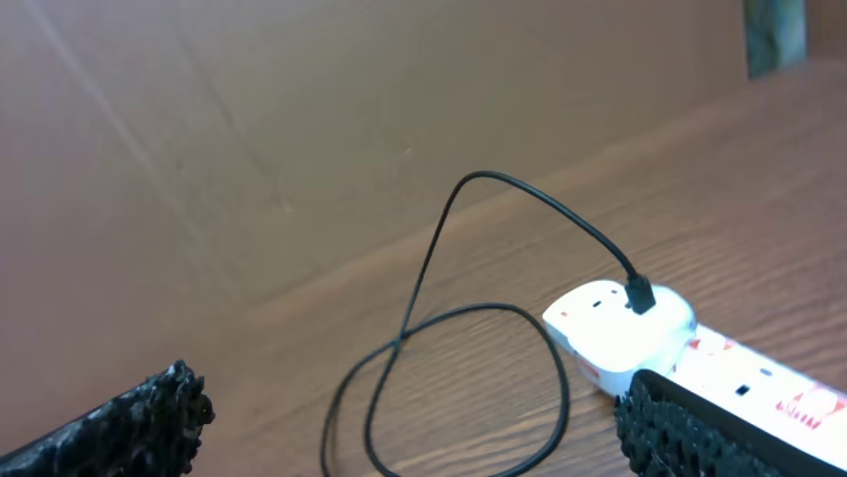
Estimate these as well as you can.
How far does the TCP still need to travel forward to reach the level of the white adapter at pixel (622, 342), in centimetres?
13.7 cm
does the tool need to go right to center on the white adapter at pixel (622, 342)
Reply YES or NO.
YES
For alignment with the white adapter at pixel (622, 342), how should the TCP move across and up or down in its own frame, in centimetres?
12.1 cm right, then 9.3 cm down
